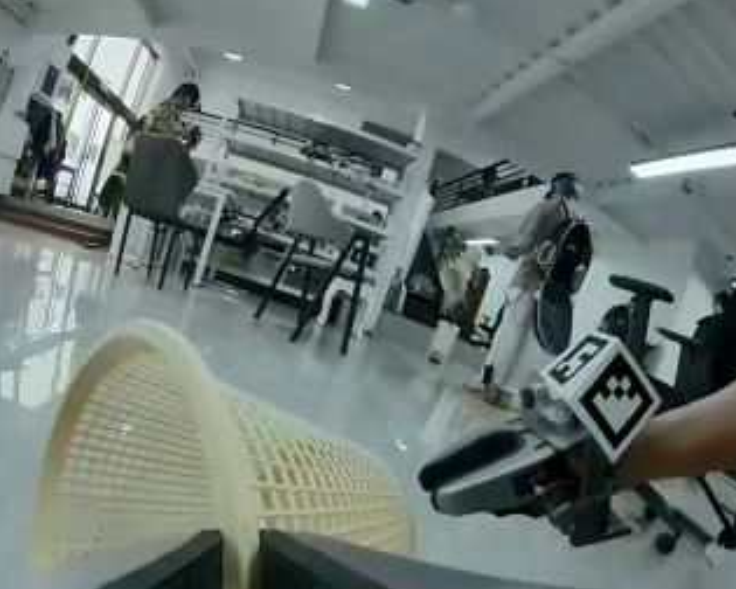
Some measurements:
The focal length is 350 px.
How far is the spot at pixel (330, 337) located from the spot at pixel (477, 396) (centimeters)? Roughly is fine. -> 108cm
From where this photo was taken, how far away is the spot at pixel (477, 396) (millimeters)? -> 2452mm
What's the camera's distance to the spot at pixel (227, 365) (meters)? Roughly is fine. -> 0.98m
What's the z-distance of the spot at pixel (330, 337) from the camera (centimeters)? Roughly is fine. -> 243cm
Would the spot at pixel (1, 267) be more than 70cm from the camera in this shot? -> Yep
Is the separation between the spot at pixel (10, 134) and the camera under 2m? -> Nope
